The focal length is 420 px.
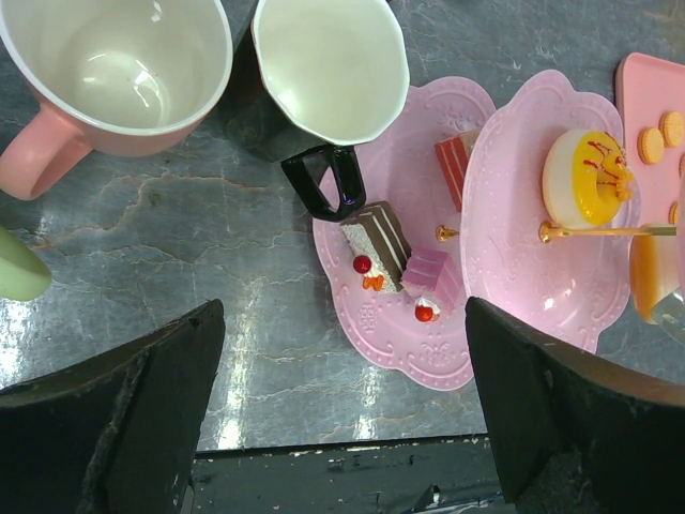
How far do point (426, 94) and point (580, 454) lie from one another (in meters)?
0.321

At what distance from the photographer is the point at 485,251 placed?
246mm

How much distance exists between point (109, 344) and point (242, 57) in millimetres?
183

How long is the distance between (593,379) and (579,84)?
510 mm

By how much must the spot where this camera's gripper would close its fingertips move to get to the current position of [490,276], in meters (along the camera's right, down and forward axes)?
(0.087, -0.009, 0.102)

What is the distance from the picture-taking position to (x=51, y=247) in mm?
235

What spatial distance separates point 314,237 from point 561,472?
0.760 ft

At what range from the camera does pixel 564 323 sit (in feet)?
0.997

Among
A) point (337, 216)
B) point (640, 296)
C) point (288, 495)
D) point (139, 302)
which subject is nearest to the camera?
point (337, 216)

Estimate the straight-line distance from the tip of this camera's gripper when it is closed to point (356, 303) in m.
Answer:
0.174

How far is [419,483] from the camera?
37.1 cm

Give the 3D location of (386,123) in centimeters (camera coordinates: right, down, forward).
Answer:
(1.9, -6.8, 21.1)

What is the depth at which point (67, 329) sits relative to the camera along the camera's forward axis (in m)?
0.240

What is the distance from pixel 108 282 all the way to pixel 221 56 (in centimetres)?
15.1

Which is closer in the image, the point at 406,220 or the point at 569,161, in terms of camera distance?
the point at 569,161

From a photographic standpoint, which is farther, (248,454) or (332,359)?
(332,359)

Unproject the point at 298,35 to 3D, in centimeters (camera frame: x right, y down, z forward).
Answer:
(-3.0, -12.9, 24.2)

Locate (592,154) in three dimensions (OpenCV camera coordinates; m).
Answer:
(0.152, -0.065, 0.260)

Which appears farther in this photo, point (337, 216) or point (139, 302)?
point (139, 302)

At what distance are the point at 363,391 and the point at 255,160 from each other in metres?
0.199

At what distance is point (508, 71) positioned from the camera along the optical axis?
0.418 m

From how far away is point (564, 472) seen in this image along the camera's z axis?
0.268ft

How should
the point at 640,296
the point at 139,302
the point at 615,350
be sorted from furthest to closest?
the point at 615,350 > the point at 640,296 > the point at 139,302

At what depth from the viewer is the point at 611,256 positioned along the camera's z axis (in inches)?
12.68

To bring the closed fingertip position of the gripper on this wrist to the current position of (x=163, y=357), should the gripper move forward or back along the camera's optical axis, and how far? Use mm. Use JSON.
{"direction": "back", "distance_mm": 48}

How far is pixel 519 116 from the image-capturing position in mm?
243

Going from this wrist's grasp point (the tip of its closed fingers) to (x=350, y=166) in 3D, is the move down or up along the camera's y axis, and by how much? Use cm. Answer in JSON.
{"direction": "up", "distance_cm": 6.6}
